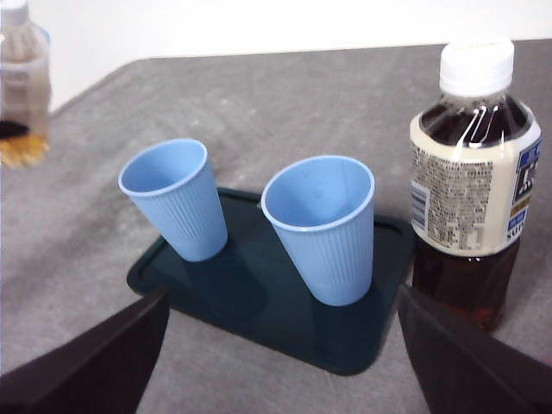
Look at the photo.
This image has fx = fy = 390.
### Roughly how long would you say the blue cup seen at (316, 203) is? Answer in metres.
~0.118 m

